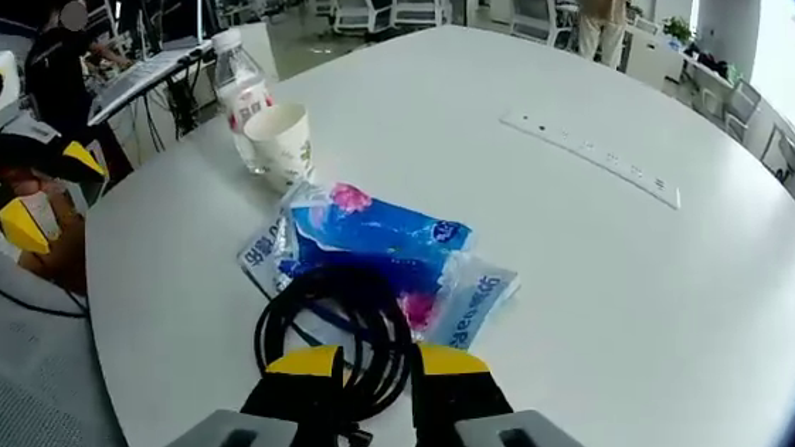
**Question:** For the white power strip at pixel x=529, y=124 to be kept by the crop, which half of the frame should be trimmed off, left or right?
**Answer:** left

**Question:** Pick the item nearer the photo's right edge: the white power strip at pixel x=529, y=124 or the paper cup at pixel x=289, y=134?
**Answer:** the white power strip

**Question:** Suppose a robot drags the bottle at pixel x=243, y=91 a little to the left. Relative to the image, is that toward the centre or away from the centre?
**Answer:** away from the centre

